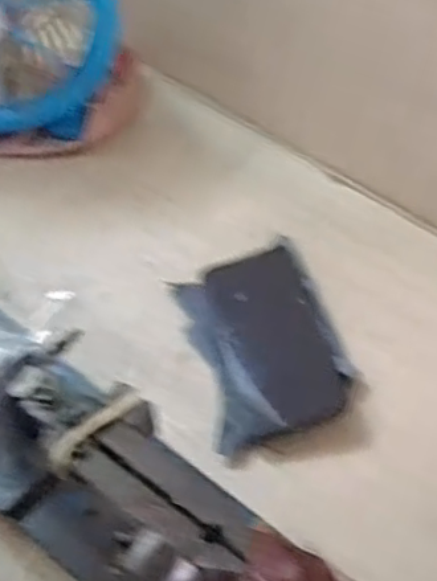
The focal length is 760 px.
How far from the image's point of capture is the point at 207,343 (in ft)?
1.94

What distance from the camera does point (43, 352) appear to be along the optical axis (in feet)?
1.36

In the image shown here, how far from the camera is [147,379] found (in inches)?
23.67

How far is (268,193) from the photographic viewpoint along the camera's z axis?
27.20 inches

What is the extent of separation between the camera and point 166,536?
1.136 ft

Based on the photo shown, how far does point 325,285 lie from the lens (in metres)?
0.62

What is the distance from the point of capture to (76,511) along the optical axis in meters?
0.48

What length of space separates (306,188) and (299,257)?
95 mm

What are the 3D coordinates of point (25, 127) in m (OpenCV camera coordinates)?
(-0.179, -0.151, 0.733)

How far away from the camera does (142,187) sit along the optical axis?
699 millimetres

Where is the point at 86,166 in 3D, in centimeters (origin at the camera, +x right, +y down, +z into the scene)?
(-12.0, -11.3, 71.6)

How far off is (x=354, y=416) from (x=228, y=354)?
10.7 cm

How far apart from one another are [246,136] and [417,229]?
18.8 cm

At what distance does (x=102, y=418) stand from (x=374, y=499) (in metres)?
0.23

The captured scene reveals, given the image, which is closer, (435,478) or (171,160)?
(435,478)

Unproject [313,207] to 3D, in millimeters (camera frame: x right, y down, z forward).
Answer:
(85, -74, 680)

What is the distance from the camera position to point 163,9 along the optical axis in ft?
2.26

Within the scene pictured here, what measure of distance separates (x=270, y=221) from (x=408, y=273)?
12.8 centimetres

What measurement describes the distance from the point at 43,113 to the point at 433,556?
518mm
